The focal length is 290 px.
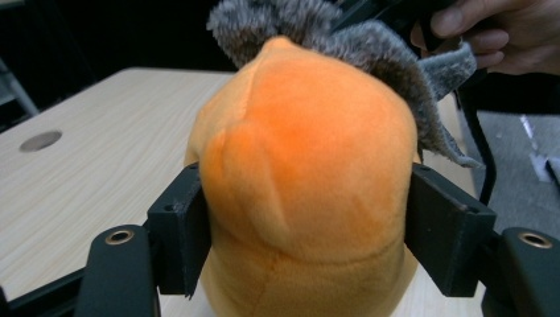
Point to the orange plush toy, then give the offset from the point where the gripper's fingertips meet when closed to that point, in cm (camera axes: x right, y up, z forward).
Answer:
(307,178), offset (-0.4, 0.2, -4.3)

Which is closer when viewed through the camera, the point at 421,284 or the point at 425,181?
the point at 425,181

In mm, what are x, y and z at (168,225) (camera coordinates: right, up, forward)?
(-27, -16, 69)

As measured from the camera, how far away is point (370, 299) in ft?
0.27

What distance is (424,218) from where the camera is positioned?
83 mm

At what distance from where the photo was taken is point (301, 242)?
7.4cm

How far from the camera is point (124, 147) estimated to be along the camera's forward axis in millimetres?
359

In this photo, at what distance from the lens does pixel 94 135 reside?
0.39 meters

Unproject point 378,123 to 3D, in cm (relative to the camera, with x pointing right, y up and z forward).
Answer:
(2.6, 0.9, 7.5)

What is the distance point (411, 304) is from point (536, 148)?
1500 millimetres

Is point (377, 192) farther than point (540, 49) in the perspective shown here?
No

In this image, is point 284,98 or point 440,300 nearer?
point 284,98

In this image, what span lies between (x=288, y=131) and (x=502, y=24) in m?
0.17

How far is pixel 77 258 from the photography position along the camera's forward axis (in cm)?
23.4

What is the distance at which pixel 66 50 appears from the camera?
178.7cm

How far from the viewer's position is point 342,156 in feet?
0.23

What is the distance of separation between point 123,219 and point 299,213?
247 millimetres
